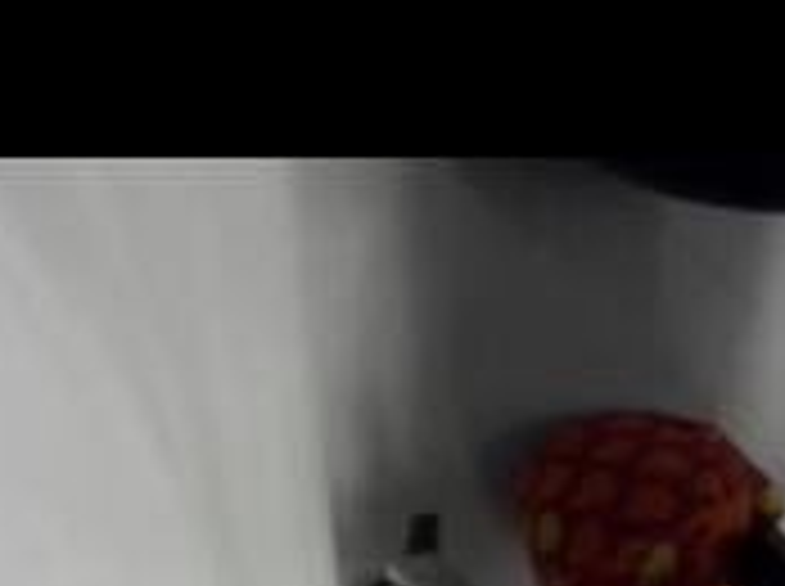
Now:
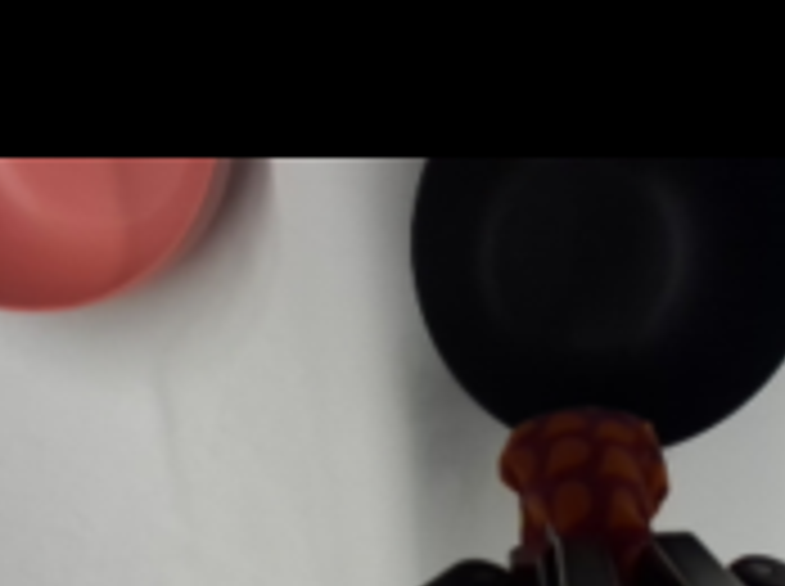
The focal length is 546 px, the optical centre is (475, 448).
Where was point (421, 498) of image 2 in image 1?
[352, 391]
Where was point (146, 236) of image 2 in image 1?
out of view
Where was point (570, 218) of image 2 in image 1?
out of view
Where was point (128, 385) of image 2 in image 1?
out of view
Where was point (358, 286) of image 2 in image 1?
out of view
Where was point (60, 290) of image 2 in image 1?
out of view
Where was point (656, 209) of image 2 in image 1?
out of view
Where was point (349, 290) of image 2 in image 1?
out of view
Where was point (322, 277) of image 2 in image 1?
out of view
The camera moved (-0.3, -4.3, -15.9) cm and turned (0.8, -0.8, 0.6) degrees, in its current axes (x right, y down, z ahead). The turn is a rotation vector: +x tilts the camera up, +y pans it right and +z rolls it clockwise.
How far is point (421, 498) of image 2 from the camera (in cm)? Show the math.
Same point in image 1: (352, 391)
Lens distortion: small
Without the rotation = (352, 391) rotated by (-0.8, 0.8, -0.6) degrees = (360, 400)
Shift in y = 400 - 498 = -98 px
Pixels from centre = 400 - 448 = -48 px
Depth = (focal length × move down - pixels from centre × move ahead) / shift = (546 × (-4.3) - (-48) × (-15.9)) / (-98) = (-2347.8 - 763.2) / (-98) = -3111 / (-98) = 31.7 cm
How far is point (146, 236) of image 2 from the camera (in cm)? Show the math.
Same point in image 1: out of view, so can't triangulate
Estimated depth ≈ 27.9 cm
